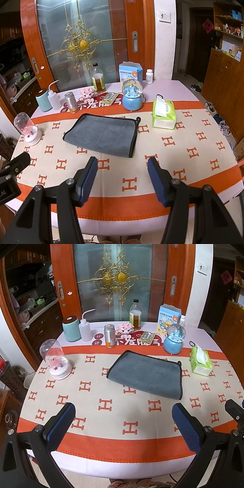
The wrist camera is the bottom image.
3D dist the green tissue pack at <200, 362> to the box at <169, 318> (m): 0.309
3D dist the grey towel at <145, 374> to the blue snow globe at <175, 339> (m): 0.237
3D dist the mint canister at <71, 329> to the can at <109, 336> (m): 0.233
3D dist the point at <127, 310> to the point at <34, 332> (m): 1.240
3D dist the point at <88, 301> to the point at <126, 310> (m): 0.298
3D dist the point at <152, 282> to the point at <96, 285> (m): 0.382
